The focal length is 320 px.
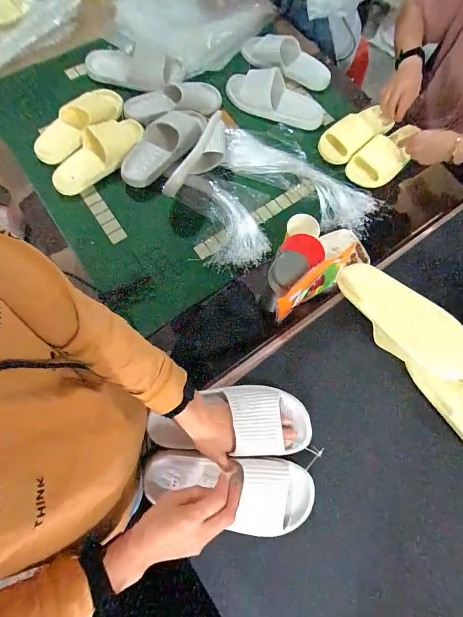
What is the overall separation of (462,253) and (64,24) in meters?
1.108

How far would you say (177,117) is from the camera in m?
0.750

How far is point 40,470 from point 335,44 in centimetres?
139.0

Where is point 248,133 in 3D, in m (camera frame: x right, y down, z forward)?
(0.046, -0.458, 0.813)

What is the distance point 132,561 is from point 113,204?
69.1cm

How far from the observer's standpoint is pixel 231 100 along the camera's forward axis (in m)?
0.846

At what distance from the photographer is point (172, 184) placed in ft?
2.475

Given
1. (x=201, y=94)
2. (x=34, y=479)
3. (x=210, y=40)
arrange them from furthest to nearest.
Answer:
(x=210, y=40) > (x=201, y=94) > (x=34, y=479)

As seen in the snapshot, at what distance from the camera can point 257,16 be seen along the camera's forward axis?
80.8 centimetres

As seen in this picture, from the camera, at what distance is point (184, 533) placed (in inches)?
15.48

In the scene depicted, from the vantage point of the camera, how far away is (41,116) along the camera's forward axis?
30.84 inches

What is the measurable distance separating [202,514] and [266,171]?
72.3 cm

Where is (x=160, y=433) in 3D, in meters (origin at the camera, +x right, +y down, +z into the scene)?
(-0.115, 0.204, 0.521)

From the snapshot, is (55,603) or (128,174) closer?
(55,603)

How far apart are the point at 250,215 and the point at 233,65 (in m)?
0.404

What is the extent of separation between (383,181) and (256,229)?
1.255ft

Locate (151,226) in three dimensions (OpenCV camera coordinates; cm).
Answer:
(-19.3, -20.0, 76.0)

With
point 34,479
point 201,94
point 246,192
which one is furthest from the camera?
point 201,94

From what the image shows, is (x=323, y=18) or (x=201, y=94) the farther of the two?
(x=323, y=18)

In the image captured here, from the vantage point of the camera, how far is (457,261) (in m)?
0.632

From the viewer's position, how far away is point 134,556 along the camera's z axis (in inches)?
15.20

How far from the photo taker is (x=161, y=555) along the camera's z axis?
15.65 inches
